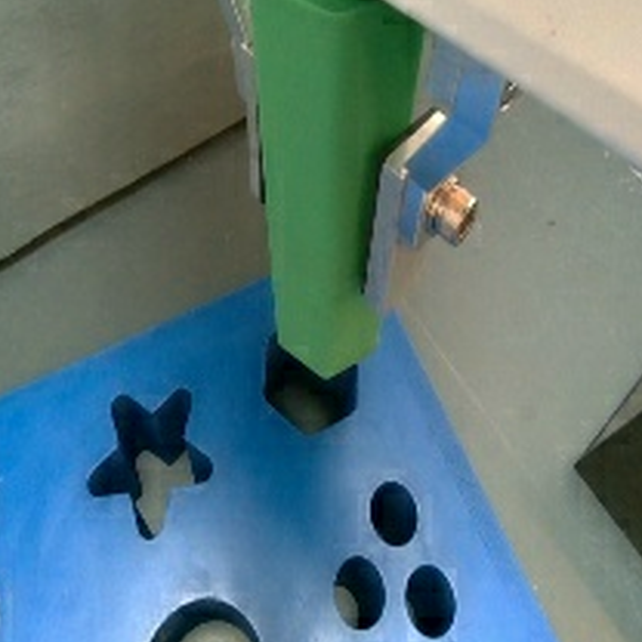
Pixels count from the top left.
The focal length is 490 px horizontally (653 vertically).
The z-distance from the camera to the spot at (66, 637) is 15.6 cm.
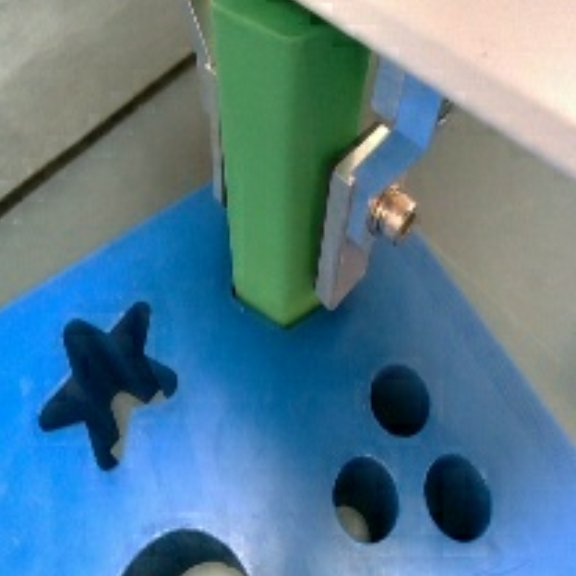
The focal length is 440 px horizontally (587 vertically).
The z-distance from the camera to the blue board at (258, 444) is 13.2 cm.
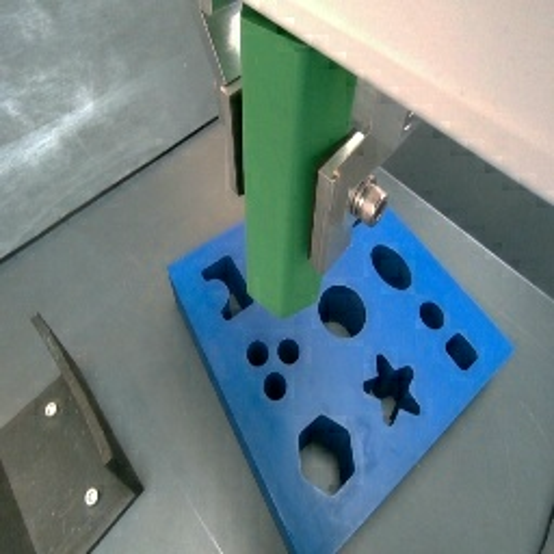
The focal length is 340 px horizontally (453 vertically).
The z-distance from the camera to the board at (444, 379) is 27.8 cm.
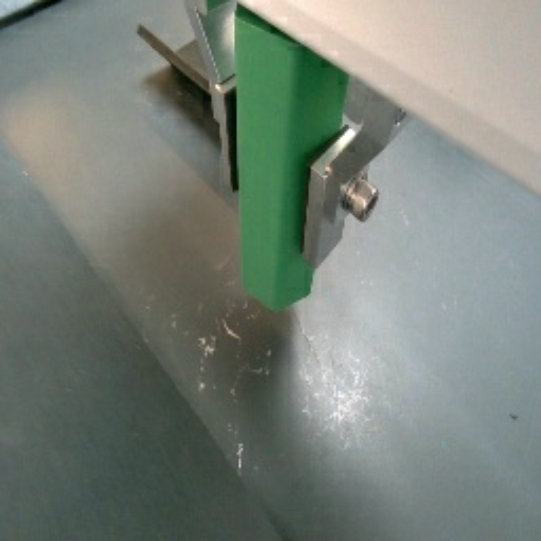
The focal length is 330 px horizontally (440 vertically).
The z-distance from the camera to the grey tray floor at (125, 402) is 14.7 cm.
